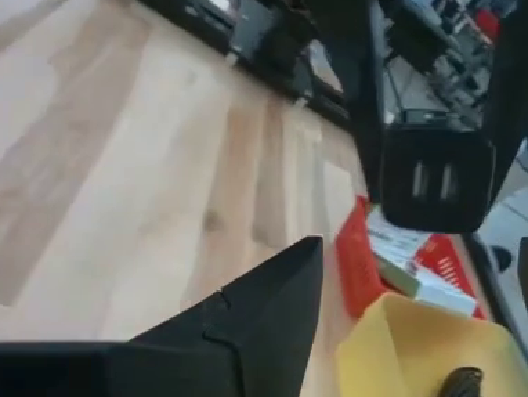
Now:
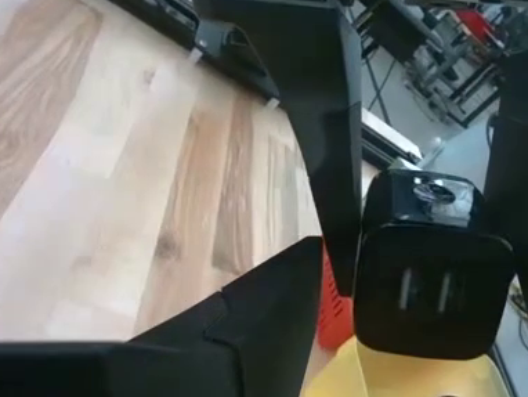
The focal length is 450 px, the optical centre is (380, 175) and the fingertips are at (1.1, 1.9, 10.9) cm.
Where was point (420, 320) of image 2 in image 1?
[429, 206]
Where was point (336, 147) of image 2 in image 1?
[366, 85]
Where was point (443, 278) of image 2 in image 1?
[444, 170]
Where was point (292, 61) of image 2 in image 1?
[336, 21]
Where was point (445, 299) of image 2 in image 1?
[447, 188]
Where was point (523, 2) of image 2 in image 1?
out of view
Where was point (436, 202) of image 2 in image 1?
[437, 117]
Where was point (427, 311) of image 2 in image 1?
[433, 198]
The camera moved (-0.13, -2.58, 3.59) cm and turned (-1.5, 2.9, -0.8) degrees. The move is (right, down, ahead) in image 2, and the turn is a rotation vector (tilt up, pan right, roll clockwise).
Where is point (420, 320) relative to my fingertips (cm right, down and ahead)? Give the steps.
In image 1: (429, 206)
Lens distortion: small
Without the rotation = (429, 206) rotated by (1.5, -2.9, 0.8) degrees = (406, 195)
Disparity in y = 195 − 320 = -125 px
Pixels from centre = 195 − 175 = 20 px
Depth = (focal length × move down − pixels from centre × move ahead) ÷ disparity = (450 × (-2.58) − 20 × 3.59) ÷ (-125) = (-1161 − 71.8) ÷ (-125) = -1232.8 ÷ (-125) = 9.9 cm
Right of the camera = (x − centre x) × depth ÷ focal length = (420 − 380) × 9.9 ÷ 450 = 0.9 cm
Down from the camera = (y − centre y) × depth ÷ focal length = (320 − 175) × 9.9 ÷ 450 = 3.2 cm
From the fingertips = (right, down, depth) − fingertips = (0.9, 3.2, 9.9) − (1.1, 1.9, 10.9) = (-0.2, 1.3, -1.0) cm
Between the fingers? yes
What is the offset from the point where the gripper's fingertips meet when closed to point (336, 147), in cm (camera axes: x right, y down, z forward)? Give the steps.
In image 1: (366, 85)
Lens distortion: small
Without the rotation = (366, 85) rotated by (1.5, -2.9, 0.8) degrees = (344, 72)
Disparity in y = 72 − 147 = -75 px
Pixels from centre = 72 − 175 = -103 px
Depth = (focal length × move down − pixels from centre × move ahead) ÷ disparity = (450 × (-2.58) − (-103) × 3.59) ÷ (-75) = (-1161 − (-369.77)) ÷ (-75) = -791.23 ÷ (-75) = 10.5 cm
Right of the camera = (x − centre x) × depth ÷ focal length = (336 − 380) × 10.5 ÷ 450 = -1.0 cm
Down from the camera = (y − centre y) × depth ÷ focal length = (147 − 175) × 10.5 ÷ 450 = -0.7 cm
From the fingertips = (right, down, depth) − fingertips = (-1.0, -0.7, 10.5) − (1.1, 1.9, 10.9) = (-2.1, -2.6, -0.4) cm
Between the fingers? no
